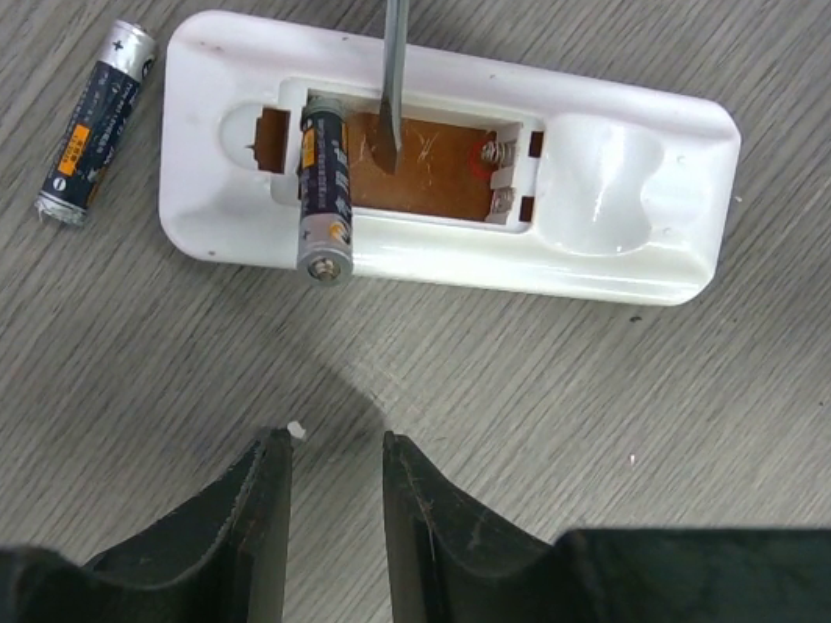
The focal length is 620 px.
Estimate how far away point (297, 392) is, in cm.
15.1
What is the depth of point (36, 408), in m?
0.140
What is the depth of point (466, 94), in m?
0.130
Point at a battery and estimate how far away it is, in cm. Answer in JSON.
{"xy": [92, 133], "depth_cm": 12.4}
